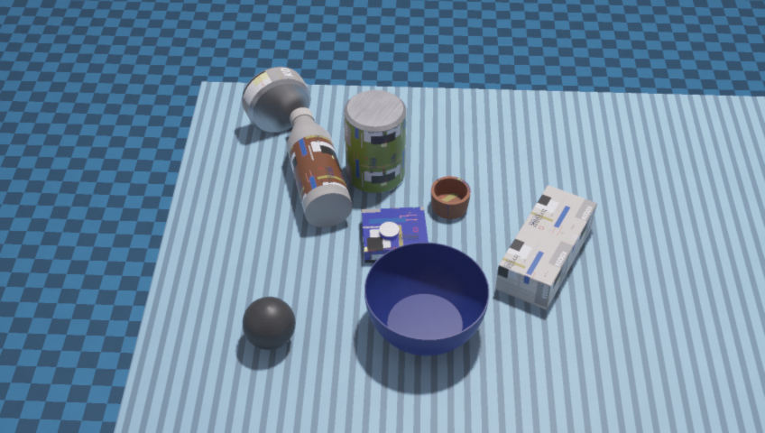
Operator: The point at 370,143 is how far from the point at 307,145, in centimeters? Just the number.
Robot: 8.8
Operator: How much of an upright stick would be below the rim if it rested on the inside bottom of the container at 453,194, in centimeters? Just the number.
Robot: 2.3
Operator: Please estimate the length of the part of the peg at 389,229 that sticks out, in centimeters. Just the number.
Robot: 0.7
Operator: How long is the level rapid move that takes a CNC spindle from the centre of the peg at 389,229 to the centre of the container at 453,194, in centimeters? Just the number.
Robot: 9.8
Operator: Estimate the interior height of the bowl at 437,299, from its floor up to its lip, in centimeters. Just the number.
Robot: 6.0
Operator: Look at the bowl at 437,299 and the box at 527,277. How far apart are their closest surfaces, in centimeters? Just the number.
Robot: 3.1
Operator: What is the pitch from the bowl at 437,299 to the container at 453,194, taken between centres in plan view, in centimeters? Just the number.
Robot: 18.4
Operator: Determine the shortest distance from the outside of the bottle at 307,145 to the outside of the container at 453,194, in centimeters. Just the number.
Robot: 9.7
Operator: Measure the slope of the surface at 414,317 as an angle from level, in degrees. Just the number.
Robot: 0
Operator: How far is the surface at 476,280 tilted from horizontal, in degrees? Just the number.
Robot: 78
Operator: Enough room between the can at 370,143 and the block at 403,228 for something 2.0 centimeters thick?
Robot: Yep
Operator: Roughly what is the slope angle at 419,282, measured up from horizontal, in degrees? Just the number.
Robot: 53
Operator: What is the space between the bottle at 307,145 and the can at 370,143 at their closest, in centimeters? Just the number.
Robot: 0.9
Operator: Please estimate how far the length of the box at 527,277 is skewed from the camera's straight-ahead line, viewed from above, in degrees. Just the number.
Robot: 29
